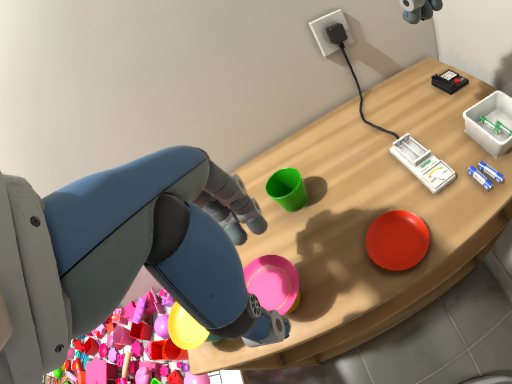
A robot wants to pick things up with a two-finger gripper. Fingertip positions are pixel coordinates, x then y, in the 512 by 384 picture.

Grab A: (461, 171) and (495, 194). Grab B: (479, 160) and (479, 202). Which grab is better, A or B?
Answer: A

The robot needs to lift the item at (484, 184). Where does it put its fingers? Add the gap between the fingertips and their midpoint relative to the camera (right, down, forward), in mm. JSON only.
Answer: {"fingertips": [[464, 167], [494, 193]], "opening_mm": 68, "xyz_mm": [342, -18, 258]}

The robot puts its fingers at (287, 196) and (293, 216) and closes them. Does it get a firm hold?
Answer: Yes

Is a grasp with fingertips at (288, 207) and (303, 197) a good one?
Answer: No

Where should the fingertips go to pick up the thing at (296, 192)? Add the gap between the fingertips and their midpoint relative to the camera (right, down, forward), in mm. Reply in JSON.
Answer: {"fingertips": [[278, 213], [313, 190]], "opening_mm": 69, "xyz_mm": [66, 17, 399]}

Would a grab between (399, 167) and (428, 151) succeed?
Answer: Yes

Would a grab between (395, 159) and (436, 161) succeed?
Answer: No

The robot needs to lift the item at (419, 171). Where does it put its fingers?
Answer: [[405, 174], [435, 152]]

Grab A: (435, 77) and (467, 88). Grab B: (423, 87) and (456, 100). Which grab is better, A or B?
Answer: A

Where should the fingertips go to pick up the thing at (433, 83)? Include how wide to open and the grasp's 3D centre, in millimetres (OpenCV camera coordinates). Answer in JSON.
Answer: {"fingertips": [[429, 82], [455, 95]], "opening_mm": 80, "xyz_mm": [411, -228, 391]}

